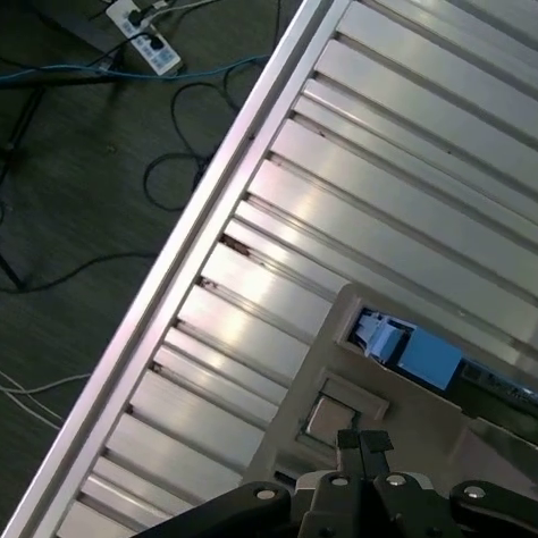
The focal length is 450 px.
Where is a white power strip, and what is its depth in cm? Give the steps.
Position in the image: (164, 61)
Endpoints: (134, 45), (155, 28)
Span in pixels = sqrt((155 - 134)**2 + (45 - 28)**2) = 27 px
Actual span ~ 7.4 cm
Distance = focal length * actual span / span in pixels = 450 * 7.4 / 27 = 123.3 cm
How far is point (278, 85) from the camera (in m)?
0.383
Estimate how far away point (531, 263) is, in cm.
38.3
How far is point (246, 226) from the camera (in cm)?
37.8
